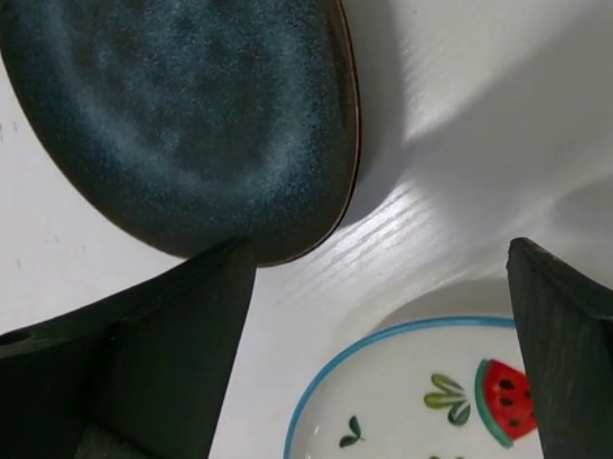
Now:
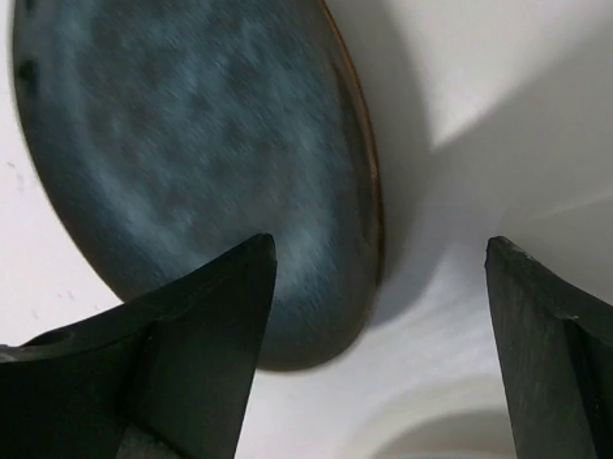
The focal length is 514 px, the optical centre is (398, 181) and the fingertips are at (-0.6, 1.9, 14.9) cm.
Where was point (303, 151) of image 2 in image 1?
[285, 58]
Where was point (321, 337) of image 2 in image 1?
[307, 225]
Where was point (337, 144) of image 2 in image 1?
[319, 47]
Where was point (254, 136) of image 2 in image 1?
[238, 50]
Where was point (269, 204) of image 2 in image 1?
[254, 114]
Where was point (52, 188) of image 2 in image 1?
[39, 124]
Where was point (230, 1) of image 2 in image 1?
out of view
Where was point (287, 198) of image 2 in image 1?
[271, 106]
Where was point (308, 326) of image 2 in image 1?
[293, 219]
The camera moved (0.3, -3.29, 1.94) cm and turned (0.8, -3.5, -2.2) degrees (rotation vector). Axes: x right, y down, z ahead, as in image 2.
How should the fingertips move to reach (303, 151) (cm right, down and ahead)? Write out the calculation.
Match in image 1: (285, 58)
Lens distortion: small
With the camera's turn undone = (285, 58) rotated by (-0.8, 3.5, 2.2) degrees = (322, 63)
Disparity in y = 63 - 151 = -88 px
Pixels from centre = 63 - 181 = -118 px
Depth = (focal length × move down - pixels from centre × move ahead) / disparity = (514 × (-3.29) - (-118) × 1.94) / (-88) = (-1691.06 - (-228.92)) / (-88) = -1462.14 / (-88) = 16.6 cm
Right of the camera = (x - centre x) × depth / focal length = (303 - 398) × 16.6 / 514 = -3.1 cm
Down from the camera = (y - centre y) × depth / focal length = (151 - 181) × 16.6 / 514 = -1.0 cm
Offset = (right, down, depth) - fingertips = (-3.1, -1.0, 16.6) - (-0.6, 1.9, 14.9) = (-2.5, -2.9, 1.7) cm
Between the fingers? no
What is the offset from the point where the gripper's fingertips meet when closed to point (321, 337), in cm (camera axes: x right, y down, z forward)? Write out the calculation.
Match in image 1: (307, 225)
Lens distortion: small
With the camera's turn undone = (307, 225) rotated by (-0.8, 3.5, 2.2) degrees = (337, 229)
Disparity in y = 229 - 337 = -108 px
Pixels from centre = 229 - 181 = 48 px
Depth = (focal length × move down - pixels from centre × move ahead) / disparity = (514 × (-3.29) - 48 × 1.94) / (-108) = (-1691.06 - 93.12) / (-108) = -1784.18 / (-108) = 16.5 cm
Right of the camera = (x - centre x) × depth / focal length = (321 - 398) × 16.5 / 514 = -2.5 cm
Down from the camera = (y - centre y) × depth / focal length = (337 - 181) × 16.5 / 514 = 5.0 cm
Offset = (right, down, depth) - fingertips = (-2.5, 5.0, 16.5) - (-0.6, 1.9, 14.9) = (-1.9, 3.1, 1.6) cm
Between the fingers? no
